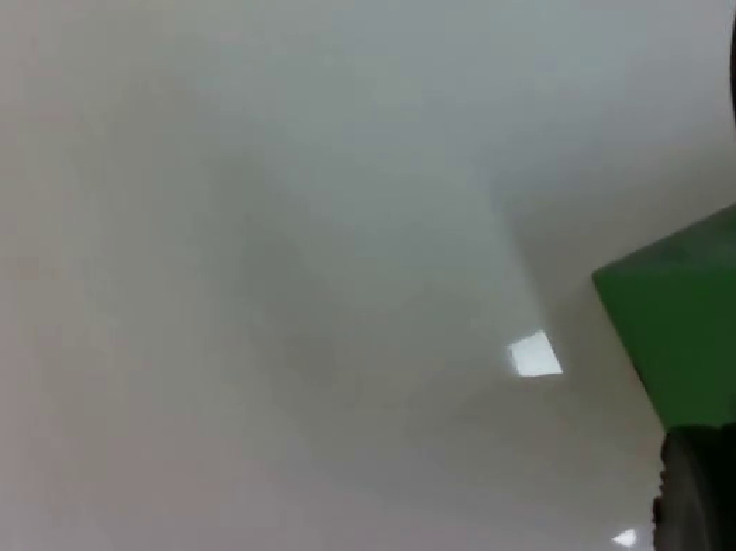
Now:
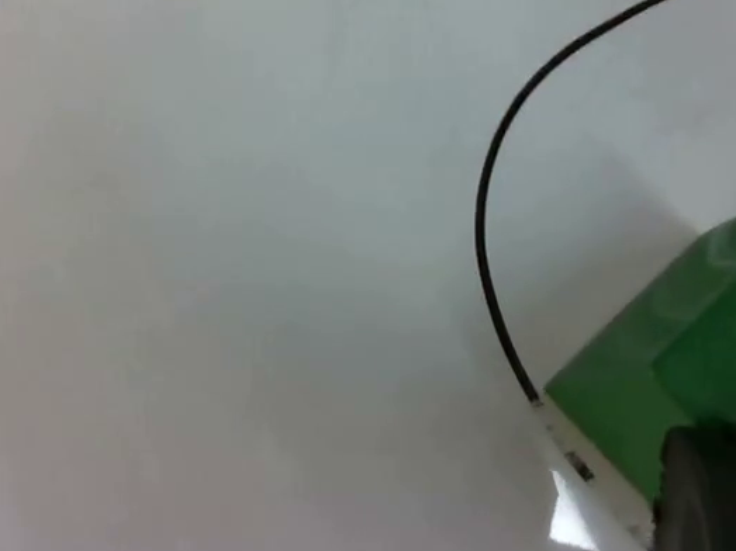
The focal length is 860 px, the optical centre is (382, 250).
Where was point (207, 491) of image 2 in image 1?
[423, 304]
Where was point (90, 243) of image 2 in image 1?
[309, 30]
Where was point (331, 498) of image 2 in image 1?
[549, 324]
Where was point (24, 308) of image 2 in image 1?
[239, 94]
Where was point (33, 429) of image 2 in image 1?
[247, 222]
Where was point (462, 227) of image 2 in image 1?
[707, 51]
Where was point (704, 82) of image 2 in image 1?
out of view
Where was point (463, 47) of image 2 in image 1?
out of view
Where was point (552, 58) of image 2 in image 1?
out of view
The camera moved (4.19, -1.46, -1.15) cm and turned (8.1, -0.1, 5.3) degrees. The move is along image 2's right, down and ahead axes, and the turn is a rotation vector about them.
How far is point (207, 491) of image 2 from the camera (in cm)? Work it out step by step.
In image 1: (423, 304)
Lens distortion: small
Without the rotation = (423, 304) rotated by (-8.1, 0.1, -5.3) degrees = (436, 424)
Parallax in x = 436 - 207 = 229 px
Pixels from centre = 436 - 382 = 54 px
Depth = (focal length × move right - pixels from centre × move ahead) / parallax = (860 × 4.19 - 54 × (-1.15)) / 229 = (3603.4 - (-62.1)) / 229 = 3665.5 / 229 = 16.0 cm
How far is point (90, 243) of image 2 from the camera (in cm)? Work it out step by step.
In image 1: (309, 30)
Lens distortion: small
Without the rotation = (309, 30) rotated by (-8.1, 0.1, -5.3) degrees = (298, 163)
Parallax in x = 298 - 90 = 208 px
Pixels from centre = 298 - 382 = -84 px
Depth = (focal length × move right - pixels from centre × move ahead) / parallax = (860 × 4.19 - (-84) × (-1.15)) / 208 = (3603.4 - 96.6) / 208 = 3506.8 / 208 = 16.9 cm
